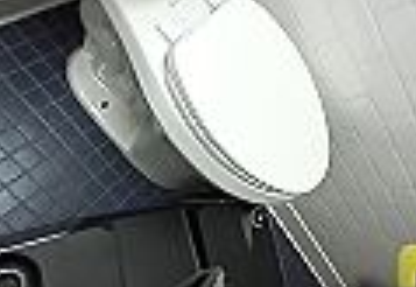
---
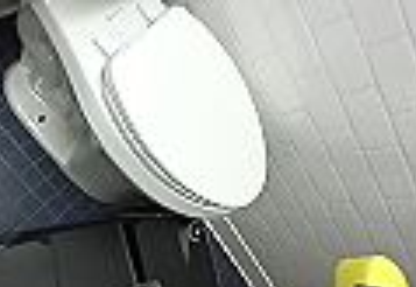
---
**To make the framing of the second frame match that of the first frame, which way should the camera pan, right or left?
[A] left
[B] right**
A

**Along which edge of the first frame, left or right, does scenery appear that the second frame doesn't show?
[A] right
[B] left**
B

